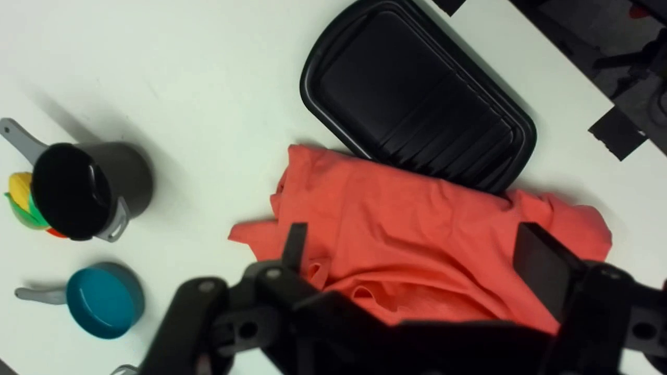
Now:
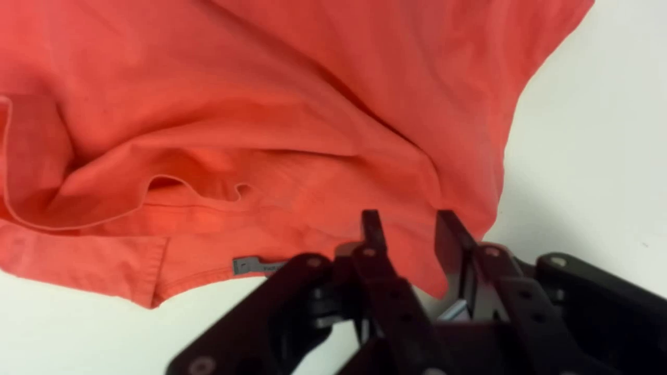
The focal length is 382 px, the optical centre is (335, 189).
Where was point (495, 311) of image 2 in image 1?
on the gripper
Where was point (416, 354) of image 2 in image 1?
on the gripper
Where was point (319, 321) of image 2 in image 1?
on the gripper
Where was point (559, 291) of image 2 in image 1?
on the gripper
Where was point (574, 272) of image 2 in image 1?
on the gripper
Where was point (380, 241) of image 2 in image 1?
on the gripper
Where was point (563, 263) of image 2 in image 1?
on the gripper
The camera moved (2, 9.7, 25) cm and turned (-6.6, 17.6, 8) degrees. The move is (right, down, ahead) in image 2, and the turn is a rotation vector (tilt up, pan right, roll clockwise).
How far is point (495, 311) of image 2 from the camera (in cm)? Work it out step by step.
Same point in image 1: it moves with the camera, so can't triangulate
Depth by eye ≈ 10.2 cm
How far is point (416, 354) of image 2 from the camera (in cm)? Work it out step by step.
Same point in image 1: it moves with the camera, so can't triangulate
Depth by eye ≈ 7.5 cm
